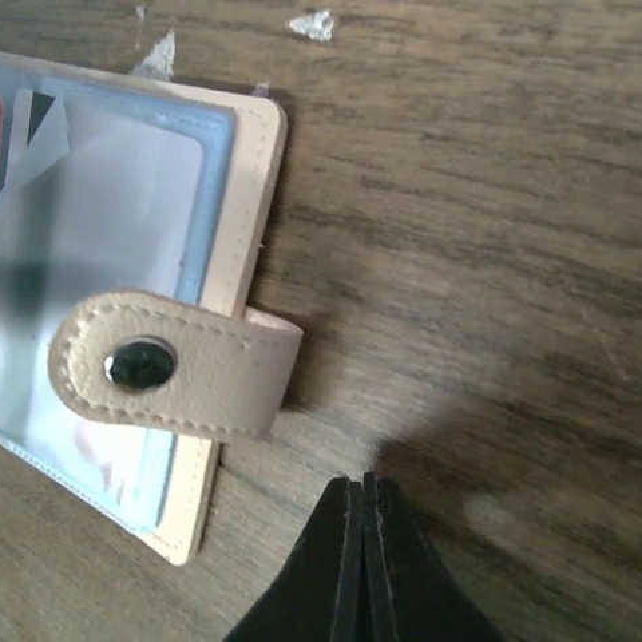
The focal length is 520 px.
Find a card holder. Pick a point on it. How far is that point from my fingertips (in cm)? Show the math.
Where the fingertips would meet: at (361, 509), depth ≈ 9.5 cm
Card holder: at (51, 228), depth ≈ 12.2 cm
Forward = object depth - fingertip depth = 12.2 - 9.5 = 2.7 cm
Right of the fingertips ≈ -7.3 cm
Down from the fingertips ≈ -5.6 cm
Distance = sqrt(forward^2 + right^2 + down^2) = sqrt(2.7^2 + (-7.3)^2 + (-5.6)^2) = 9.6 cm
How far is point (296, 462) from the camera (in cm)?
10.7
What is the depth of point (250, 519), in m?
0.113
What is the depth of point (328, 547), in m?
0.067
